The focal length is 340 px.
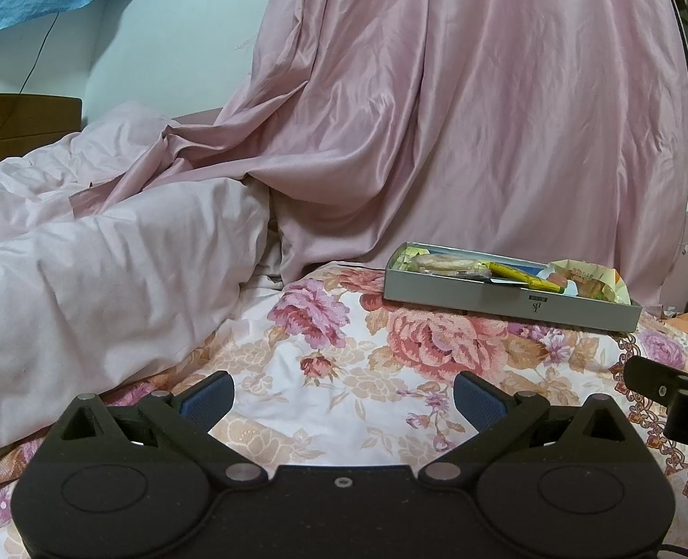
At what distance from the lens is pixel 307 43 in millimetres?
524

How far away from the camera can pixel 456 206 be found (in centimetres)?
66.6

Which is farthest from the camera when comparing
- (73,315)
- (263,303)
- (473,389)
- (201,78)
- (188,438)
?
(201,78)

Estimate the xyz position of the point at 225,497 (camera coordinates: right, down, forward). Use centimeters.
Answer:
(-2.2, 3.9, 4.9)

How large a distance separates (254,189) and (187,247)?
0.508 ft

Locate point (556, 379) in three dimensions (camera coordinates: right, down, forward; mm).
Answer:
(255, 117, 338)

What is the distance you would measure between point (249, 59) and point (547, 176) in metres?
0.776

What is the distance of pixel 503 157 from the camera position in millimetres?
615

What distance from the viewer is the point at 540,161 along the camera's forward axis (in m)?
0.571

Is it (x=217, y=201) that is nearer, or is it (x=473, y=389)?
(x=473, y=389)

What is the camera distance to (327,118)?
582 mm

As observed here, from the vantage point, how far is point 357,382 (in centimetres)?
34.3

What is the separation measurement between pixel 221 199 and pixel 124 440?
0.374m

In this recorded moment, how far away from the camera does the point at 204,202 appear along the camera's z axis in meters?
0.360

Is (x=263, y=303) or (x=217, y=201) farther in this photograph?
(x=263, y=303)

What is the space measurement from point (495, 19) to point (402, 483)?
0.890 metres

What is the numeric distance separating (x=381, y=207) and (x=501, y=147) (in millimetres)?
299

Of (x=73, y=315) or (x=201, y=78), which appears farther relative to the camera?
(x=201, y=78)

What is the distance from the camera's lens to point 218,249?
1.212 feet

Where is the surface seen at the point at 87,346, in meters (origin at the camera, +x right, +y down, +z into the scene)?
(-0.197, 0.049, 0.202)

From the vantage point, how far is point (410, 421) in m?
0.287

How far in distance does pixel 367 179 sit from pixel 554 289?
335 millimetres

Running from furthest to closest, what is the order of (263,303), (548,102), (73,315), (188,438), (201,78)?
(201,78) → (548,102) → (263,303) → (73,315) → (188,438)
